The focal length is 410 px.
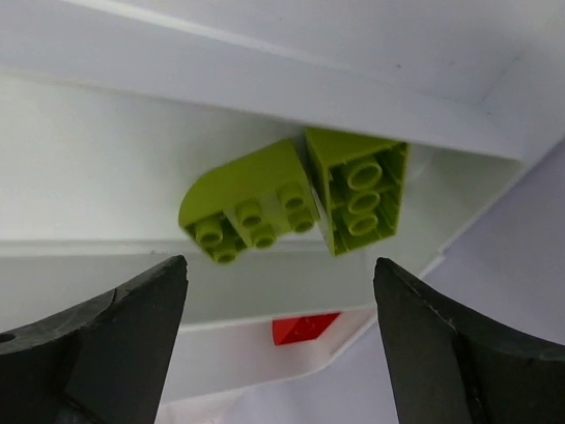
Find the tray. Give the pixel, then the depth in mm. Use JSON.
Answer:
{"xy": [57, 144], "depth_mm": 123}

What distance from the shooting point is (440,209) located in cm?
18.3

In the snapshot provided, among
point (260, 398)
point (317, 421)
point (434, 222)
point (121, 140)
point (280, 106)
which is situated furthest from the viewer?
point (260, 398)

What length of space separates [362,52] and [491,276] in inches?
4.18

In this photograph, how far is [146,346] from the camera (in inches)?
4.39

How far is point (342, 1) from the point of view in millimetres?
115

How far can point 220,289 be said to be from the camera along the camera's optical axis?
0.183 meters

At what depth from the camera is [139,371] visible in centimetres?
10.7

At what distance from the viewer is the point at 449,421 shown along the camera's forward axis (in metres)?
0.077

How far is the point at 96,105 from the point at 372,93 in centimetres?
8.4

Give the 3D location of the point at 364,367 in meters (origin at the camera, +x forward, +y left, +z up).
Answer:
(0.230, -0.047, -0.089)

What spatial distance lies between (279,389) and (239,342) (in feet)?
0.259

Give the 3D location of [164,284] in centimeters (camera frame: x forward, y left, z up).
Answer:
(12.6, 3.6, -2.2)

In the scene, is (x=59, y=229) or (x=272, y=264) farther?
(x=272, y=264)

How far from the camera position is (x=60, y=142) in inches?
4.85

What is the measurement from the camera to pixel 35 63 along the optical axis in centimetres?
7.9

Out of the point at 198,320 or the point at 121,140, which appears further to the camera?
the point at 198,320

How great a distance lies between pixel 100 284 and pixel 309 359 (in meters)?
0.155
